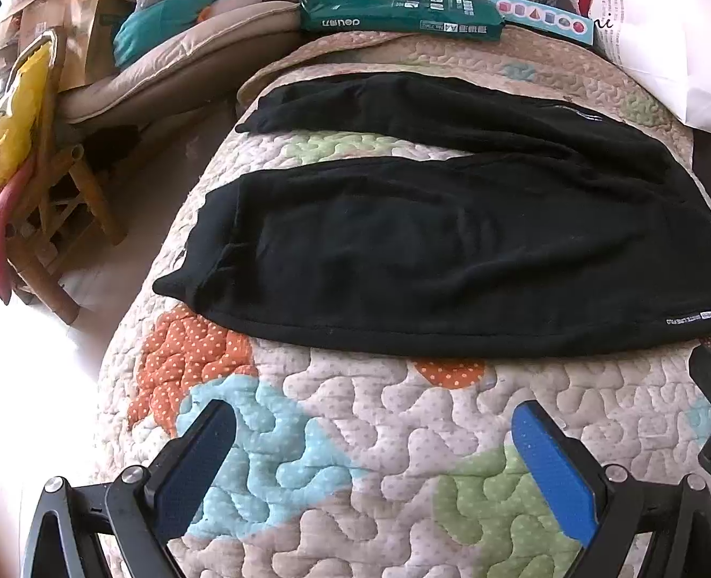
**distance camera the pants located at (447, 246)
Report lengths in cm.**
Approximately 20.1 cm.

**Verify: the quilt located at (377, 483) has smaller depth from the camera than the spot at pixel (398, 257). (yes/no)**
Yes.

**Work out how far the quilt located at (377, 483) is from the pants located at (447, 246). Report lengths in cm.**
I'd say 14.2 cm.

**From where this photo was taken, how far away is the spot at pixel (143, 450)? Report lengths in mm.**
Its depth is about 137 mm.

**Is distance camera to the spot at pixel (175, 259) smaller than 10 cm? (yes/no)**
No.

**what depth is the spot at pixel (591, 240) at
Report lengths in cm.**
20.1 cm.

